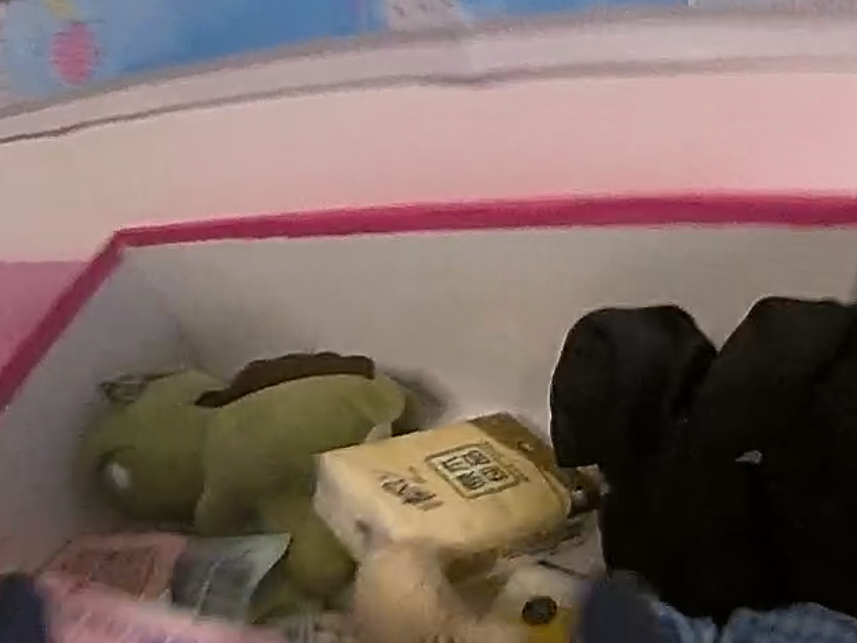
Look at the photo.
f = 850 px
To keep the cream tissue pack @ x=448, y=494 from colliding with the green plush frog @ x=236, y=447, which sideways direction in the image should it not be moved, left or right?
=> left
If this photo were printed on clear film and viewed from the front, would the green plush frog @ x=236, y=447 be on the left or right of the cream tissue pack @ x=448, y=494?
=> left
